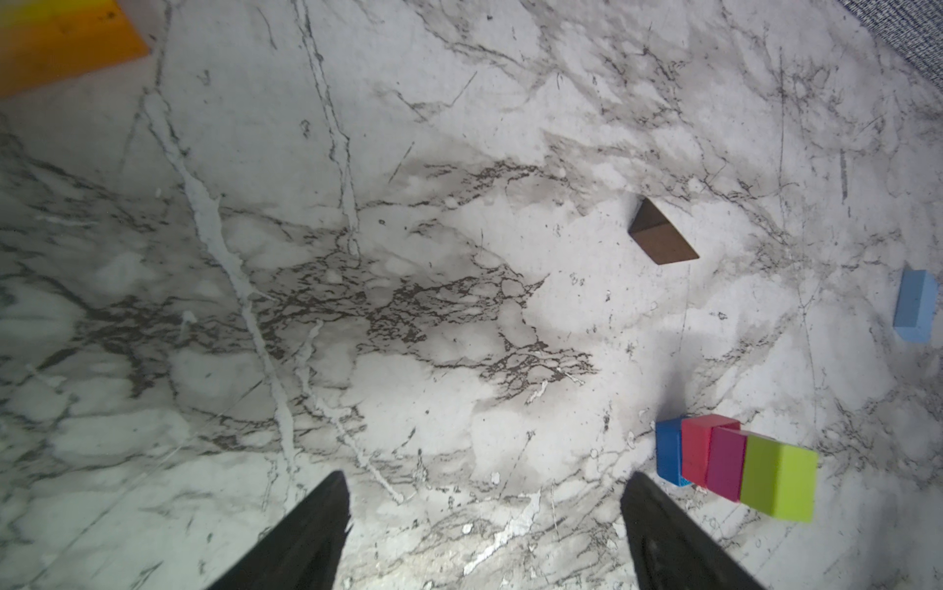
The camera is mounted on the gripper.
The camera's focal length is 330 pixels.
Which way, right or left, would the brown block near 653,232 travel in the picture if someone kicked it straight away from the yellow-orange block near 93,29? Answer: right
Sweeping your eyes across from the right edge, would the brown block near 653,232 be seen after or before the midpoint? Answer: before
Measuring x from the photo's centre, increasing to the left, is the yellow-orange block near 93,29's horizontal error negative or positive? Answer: positive
